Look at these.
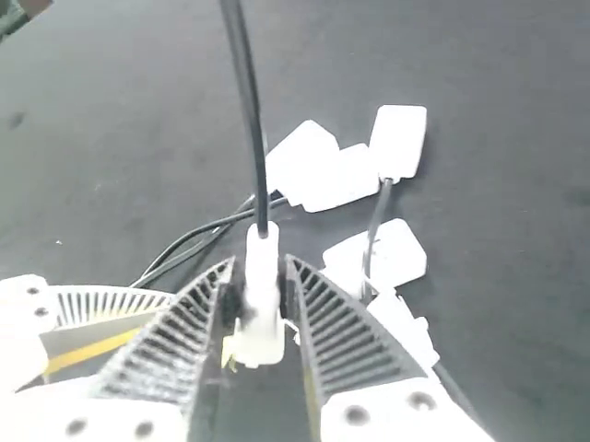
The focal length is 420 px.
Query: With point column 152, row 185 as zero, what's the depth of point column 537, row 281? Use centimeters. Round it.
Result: Depth difference is -12 centimeters.
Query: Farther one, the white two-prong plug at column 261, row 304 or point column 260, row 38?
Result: Point column 260, row 38 lies farther out.
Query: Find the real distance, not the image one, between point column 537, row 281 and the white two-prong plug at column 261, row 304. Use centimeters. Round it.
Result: Somewhere around 16 centimeters.
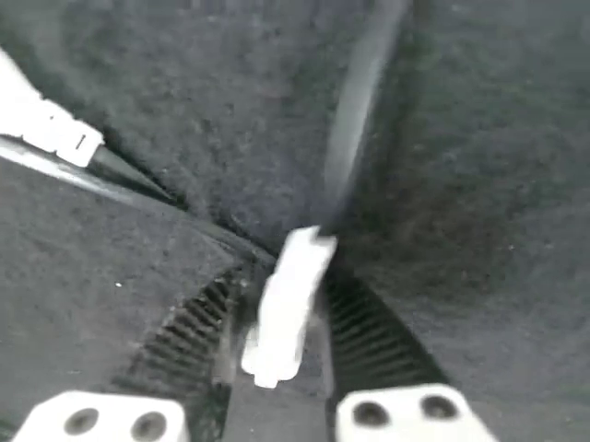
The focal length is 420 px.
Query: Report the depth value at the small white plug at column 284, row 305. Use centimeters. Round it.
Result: Roughly 11 centimeters.
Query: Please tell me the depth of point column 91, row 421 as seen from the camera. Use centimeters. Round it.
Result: Around 8 centimeters.
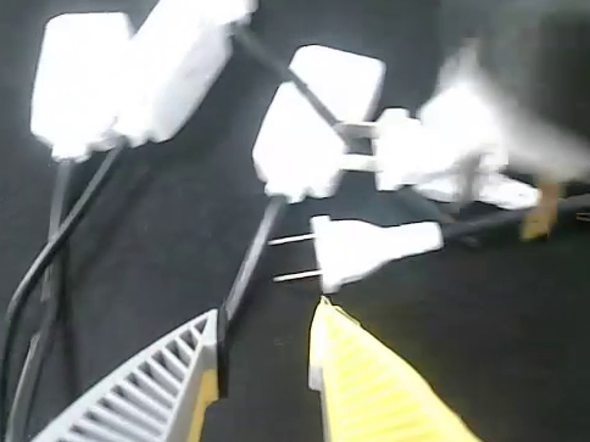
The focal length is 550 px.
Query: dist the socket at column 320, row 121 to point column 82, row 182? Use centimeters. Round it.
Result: Looks like 9 centimeters.
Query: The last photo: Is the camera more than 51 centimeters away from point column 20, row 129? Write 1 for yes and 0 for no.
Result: 0
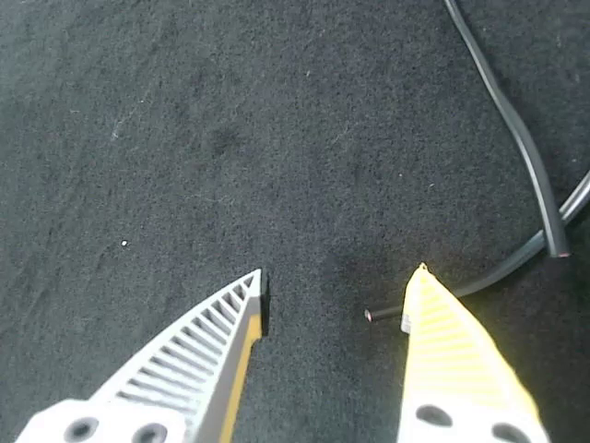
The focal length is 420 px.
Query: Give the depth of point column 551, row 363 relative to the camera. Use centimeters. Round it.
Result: Roughly 12 centimeters from the viewpoint.
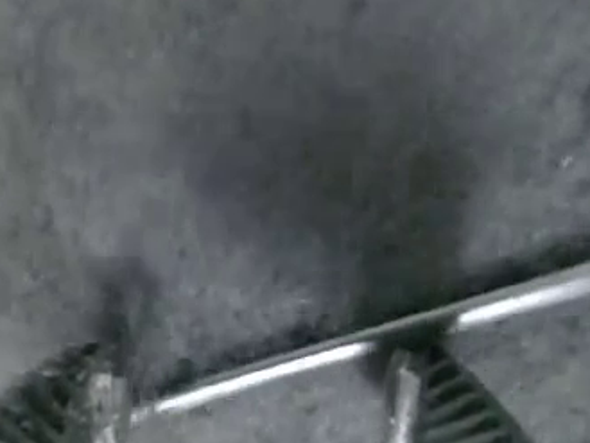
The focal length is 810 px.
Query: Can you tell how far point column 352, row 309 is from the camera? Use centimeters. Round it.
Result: Its depth is about 12 centimeters.
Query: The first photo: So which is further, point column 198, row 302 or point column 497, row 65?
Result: The more distant is point column 497, row 65.
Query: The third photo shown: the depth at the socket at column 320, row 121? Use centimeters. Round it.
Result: That's 19 centimeters.
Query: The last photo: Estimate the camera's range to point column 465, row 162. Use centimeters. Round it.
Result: 11 centimeters.
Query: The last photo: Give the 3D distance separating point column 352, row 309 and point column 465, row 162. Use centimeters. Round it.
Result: They're about 3 centimeters apart.
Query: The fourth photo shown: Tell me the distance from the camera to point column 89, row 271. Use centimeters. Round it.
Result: 18 centimeters.
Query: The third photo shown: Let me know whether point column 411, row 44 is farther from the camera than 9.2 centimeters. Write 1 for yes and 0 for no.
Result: 1
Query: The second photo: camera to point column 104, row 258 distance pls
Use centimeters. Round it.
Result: Somewhere near 12 centimeters.
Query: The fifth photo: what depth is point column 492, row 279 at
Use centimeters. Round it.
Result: Estimated at 12 centimeters.
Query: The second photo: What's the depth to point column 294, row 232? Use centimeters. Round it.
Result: 11 centimeters.
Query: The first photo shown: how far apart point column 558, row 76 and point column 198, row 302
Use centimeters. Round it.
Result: 30 centimeters or so.
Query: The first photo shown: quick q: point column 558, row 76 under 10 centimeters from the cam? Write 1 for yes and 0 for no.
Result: 0
